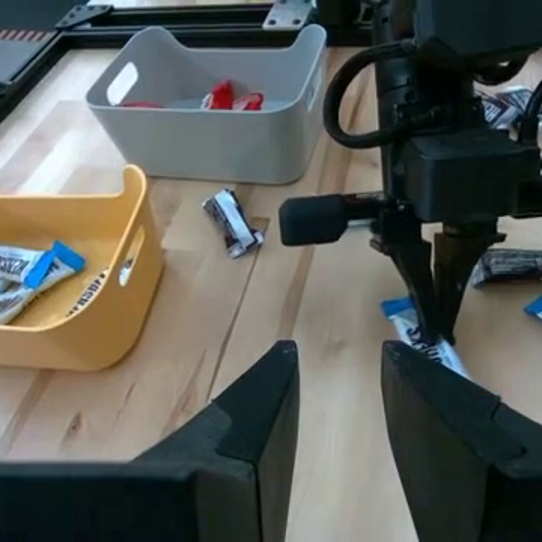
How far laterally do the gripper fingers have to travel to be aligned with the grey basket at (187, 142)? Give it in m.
Approximately 0.104 metres to the left.

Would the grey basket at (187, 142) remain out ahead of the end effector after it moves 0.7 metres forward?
Nope.

